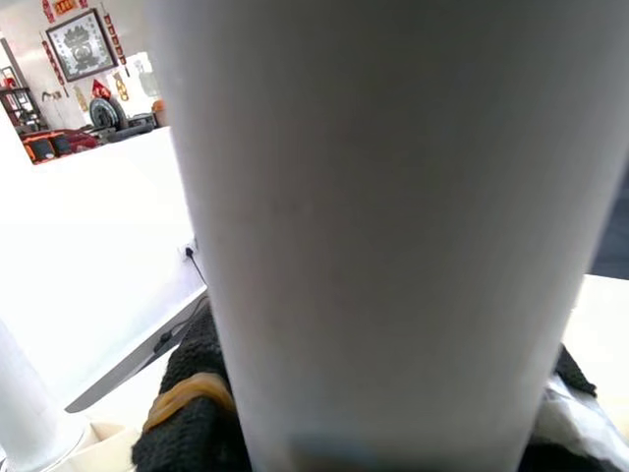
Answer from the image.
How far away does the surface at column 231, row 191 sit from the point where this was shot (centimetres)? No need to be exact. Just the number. 7
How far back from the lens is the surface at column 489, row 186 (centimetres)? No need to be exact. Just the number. 6
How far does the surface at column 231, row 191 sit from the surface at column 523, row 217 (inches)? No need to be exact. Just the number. 2
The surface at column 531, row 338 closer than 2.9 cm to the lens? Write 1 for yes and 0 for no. 0
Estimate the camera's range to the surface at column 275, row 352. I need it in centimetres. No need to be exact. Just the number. 7
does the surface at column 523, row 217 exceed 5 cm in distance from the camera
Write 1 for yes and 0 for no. 1
